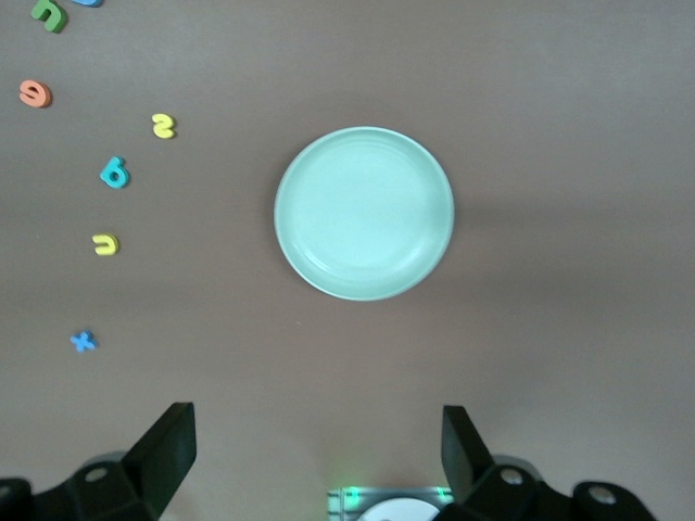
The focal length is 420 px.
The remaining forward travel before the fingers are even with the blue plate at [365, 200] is 329 mm.
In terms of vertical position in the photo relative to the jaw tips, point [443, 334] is further up.
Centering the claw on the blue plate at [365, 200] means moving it 31 mm to the right and 93 mm up.
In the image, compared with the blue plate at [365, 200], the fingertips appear lower.
